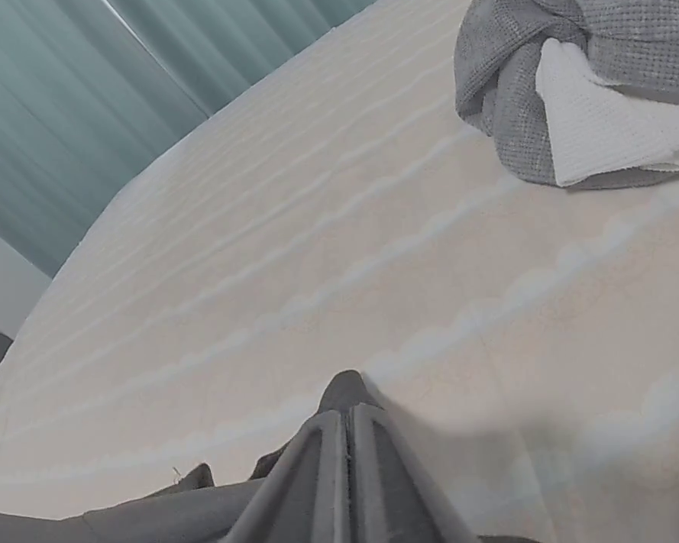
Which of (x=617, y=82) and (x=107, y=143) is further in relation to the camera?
(x=107, y=143)

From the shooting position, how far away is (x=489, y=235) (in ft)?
0.699

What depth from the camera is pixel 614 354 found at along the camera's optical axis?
139 millimetres

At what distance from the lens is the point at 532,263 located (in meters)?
0.186

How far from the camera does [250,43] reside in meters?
1.226

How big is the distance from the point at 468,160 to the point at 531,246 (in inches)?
3.78

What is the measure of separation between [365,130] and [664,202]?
296 mm

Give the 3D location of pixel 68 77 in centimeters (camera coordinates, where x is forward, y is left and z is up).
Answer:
(129.7, 112.5, 75.8)

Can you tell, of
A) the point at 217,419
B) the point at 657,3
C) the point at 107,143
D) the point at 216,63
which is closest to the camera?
the point at 657,3

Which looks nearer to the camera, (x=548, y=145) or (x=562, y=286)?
(x=562, y=286)

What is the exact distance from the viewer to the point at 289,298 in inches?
11.45

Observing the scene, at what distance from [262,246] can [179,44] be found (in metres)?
1.272

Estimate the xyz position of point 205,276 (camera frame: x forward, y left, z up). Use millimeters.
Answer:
(406, 140, -7)

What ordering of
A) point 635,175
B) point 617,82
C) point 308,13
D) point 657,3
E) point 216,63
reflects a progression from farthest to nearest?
point 216,63 > point 308,13 > point 635,175 > point 617,82 > point 657,3

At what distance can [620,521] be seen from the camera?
106 millimetres

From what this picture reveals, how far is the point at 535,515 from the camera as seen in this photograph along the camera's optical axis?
4.90 inches

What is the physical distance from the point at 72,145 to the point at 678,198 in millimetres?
2005

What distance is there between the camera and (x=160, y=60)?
1.266 m

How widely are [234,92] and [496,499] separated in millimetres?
1509

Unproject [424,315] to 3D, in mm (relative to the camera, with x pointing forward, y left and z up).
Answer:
(209, -45, -24)

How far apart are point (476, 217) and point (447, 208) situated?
0.081 ft

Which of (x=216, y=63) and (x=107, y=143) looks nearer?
(x=216, y=63)

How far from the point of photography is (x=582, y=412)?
0.135m
